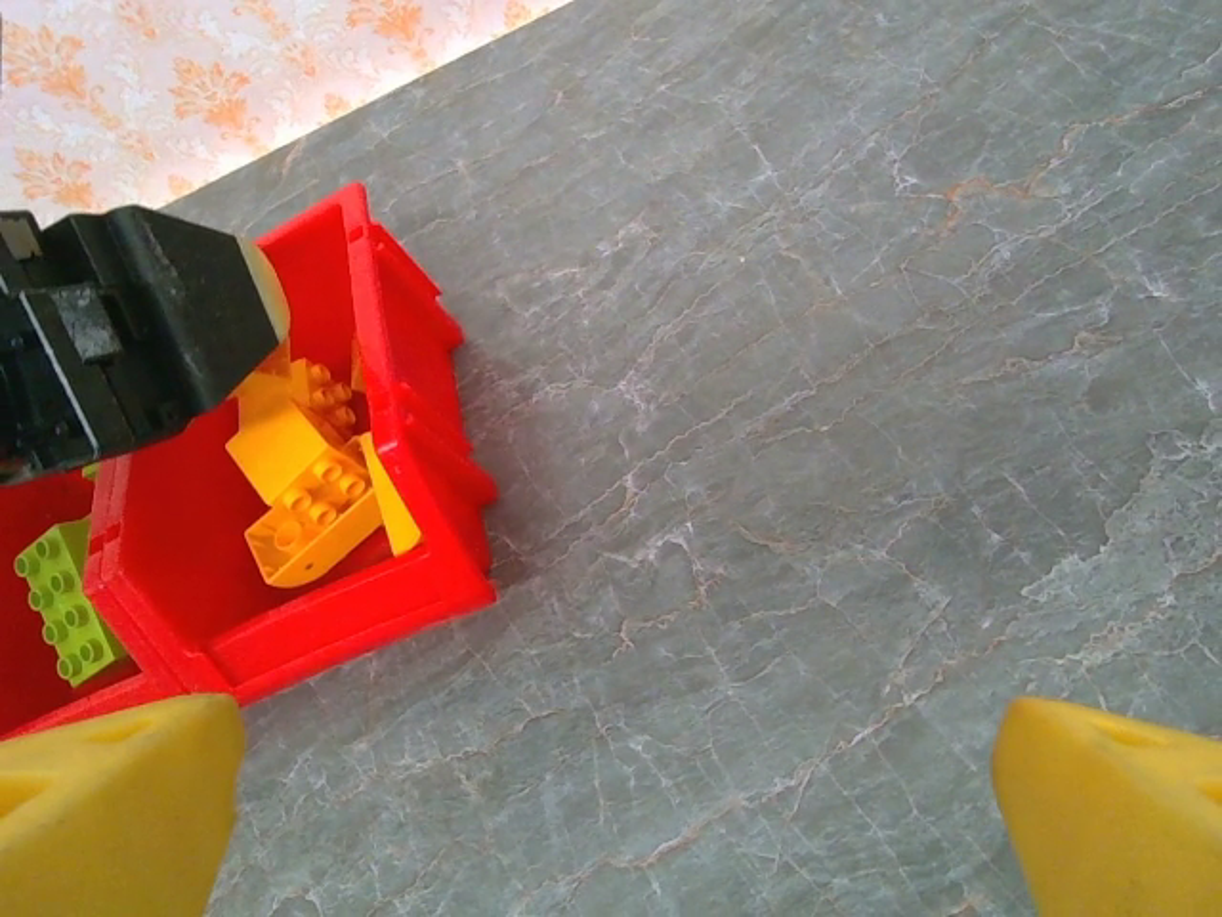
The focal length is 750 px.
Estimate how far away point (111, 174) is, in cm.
54.2
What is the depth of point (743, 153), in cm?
34.8
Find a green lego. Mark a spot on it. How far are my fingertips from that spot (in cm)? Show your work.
Where the fingertips would meet: at (621, 733), depth ≈ 9.3 cm
Green lego: at (48, 564), depth ≈ 30.7 cm
Ahead = object depth − fingertip depth = 30.7 − 9.3 = 21.4 cm
Right of the fingertips ≈ -23.7 cm
Down from the fingertips ≈ 1.1 cm
Distance = √(ahead² + right² + down²) = √(21.4² + (-23.7)² + 1.1²) = 32.0 cm
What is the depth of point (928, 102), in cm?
32.2
